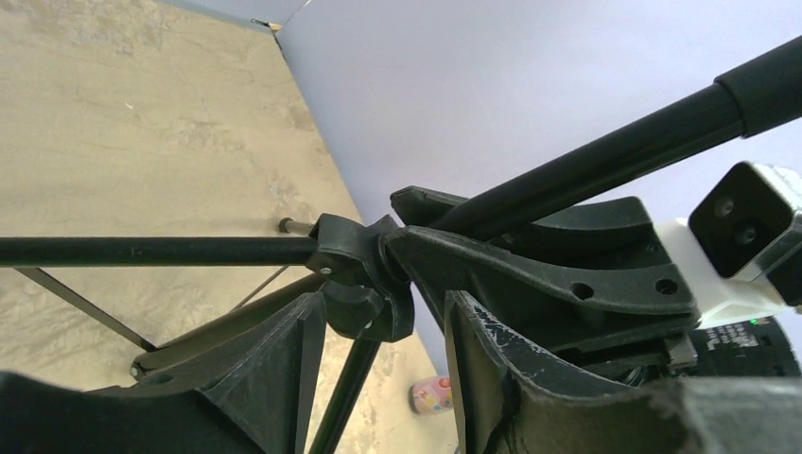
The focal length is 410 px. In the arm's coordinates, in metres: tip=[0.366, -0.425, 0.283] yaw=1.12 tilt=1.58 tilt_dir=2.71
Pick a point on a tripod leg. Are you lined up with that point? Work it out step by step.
Tripod leg: pixel (363, 352)
Where the gripper would land if it went straight down: (80, 438)
Gap right in the picture ≈ 0.035 m
Gap up in the picture ≈ 0.007 m
Picture right, in the arm's axes = (cos(yaw), sin(yaw)) = (cos(1.12), sin(1.12)) = (0.436, 0.900)
Picture up, in the arm's axes = (-sin(yaw), cos(yaw)) = (-0.900, 0.436)
Move = gap right · picture right + gap up · picture up = 0.035 · (0.436, 0.900) + 0.007 · (-0.900, 0.436) = (0.009, 0.035) m
New position = tip + move = (0.366, -0.425) + (0.009, 0.035) = (0.375, -0.390) m
Distance to move = √(0.009² + 0.035²) = 0.036 m
Lined up (within 0.02 m)? 0.036 ≥ 0.02, so no
